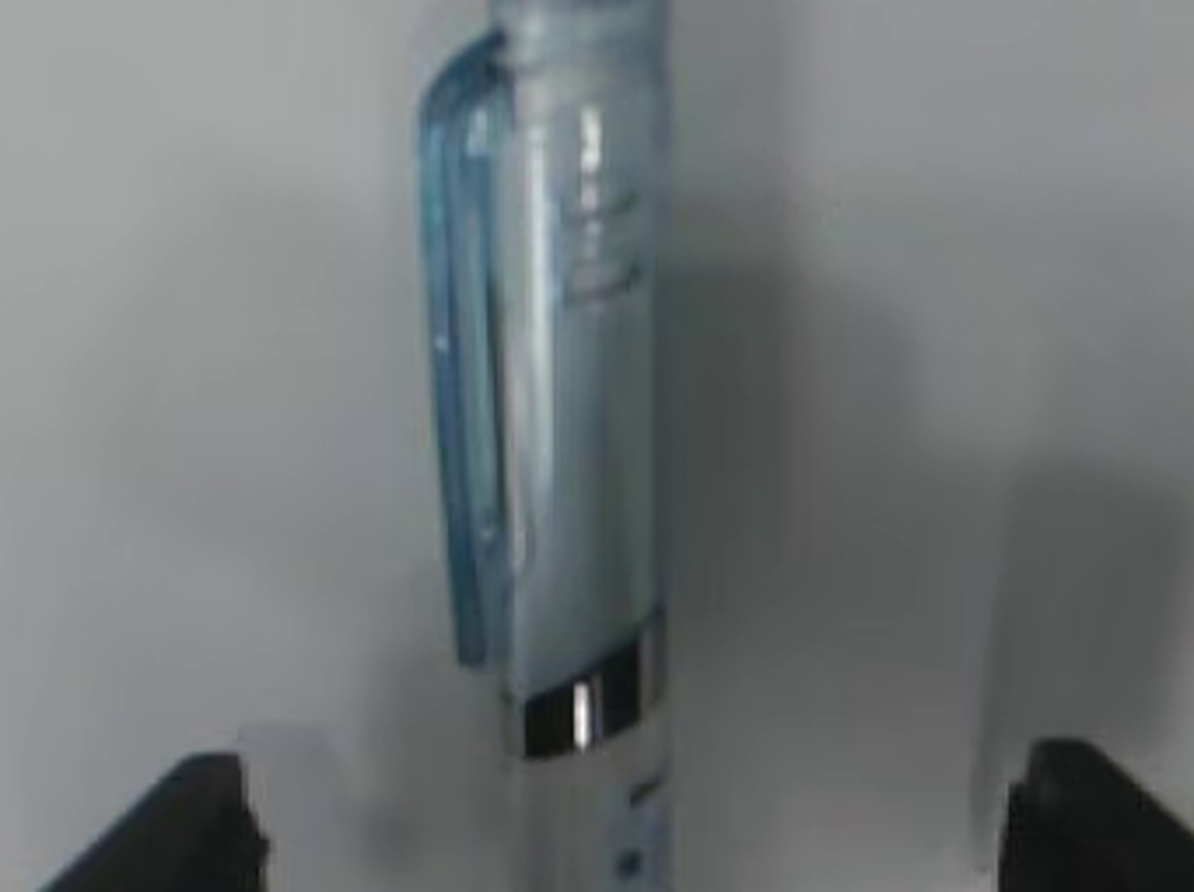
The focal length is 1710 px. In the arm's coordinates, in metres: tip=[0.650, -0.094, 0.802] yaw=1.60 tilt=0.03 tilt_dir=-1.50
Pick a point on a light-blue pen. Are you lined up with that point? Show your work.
Light-blue pen: pixel (579, 683)
Where the gripper would land: (620, 798)
Error right in the picture: about -0.003 m
Error up in the picture: about 0.010 m
Picture right, in the arm's axes = (cos(yaw), sin(yaw)) = (cos(1.60), sin(1.60)) = (-0.029, 1.000)
Picture up, in the arm's axes = (-sin(yaw), cos(yaw)) = (-1.000, -0.029)
Move = error right * picture right + error up * picture up = -0.003 * (-0.029, 1.000) + 0.010 * (-1.000, -0.029) = (-0.010, -0.003) m
Goal = tip + move = (0.650, -0.094) + (-0.010, -0.003) = (0.640, -0.097) m
Distance to move = sqrt((-0.010)^2 + (-0.003)^2) = 0.010 m
Lined up (within 0.02 m)? 0.010 < 0.02, so yes
